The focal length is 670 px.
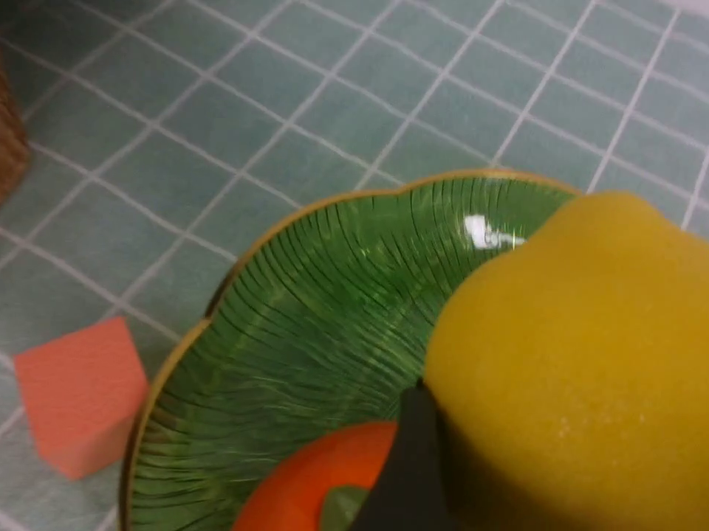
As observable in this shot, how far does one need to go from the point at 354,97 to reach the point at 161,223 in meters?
0.119

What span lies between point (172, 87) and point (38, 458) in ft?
0.580

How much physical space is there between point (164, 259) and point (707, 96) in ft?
1.000

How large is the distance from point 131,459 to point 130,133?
0.160 metres

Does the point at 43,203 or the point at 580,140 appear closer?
the point at 43,203

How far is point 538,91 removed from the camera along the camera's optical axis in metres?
0.358

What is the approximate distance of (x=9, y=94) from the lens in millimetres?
265

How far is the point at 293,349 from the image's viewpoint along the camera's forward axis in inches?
10.04

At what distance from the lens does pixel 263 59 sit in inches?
13.34

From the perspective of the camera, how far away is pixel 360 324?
10.60 inches

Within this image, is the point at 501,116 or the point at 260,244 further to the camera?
the point at 501,116

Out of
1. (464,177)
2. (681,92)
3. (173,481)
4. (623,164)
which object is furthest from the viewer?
(681,92)

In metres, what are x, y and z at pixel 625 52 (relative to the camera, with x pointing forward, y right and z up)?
(0.382, 0.153, 0.121)

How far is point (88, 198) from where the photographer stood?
282 millimetres

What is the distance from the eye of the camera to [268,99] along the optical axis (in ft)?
1.073

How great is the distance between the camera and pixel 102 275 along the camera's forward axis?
0.870 ft

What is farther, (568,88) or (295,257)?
(568,88)

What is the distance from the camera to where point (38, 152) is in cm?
29.3

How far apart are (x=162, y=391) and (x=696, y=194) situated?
27.4 cm

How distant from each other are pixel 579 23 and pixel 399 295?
219mm

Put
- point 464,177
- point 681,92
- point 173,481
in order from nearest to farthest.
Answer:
1. point 173,481
2. point 464,177
3. point 681,92

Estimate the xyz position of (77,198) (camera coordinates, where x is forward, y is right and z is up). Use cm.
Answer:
(28.2, -11.6, 2.8)

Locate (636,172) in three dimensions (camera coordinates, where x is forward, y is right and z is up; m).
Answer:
(0.340, 0.143, 0.047)
